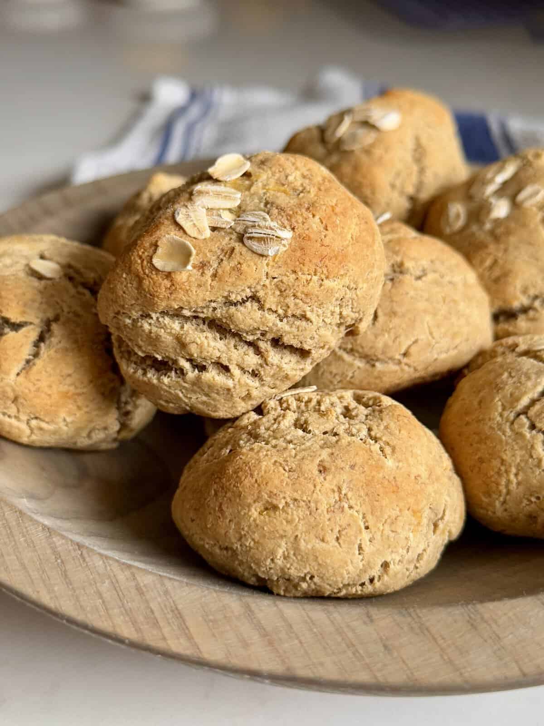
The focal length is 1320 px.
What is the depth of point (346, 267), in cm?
34.1
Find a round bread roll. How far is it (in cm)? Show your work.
Location: (322, 496)
Endpoints: (174, 498), (461, 493)
Size in pixels = √((461 - 174)² + (498 - 493)²) = 287 px
Real size ≈ 7.3 cm
Depth = focal length · real size / size in pixels = 1320 · 7.3 / 287 = 33.6 cm
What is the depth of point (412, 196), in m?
0.42
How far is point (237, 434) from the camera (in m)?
0.35
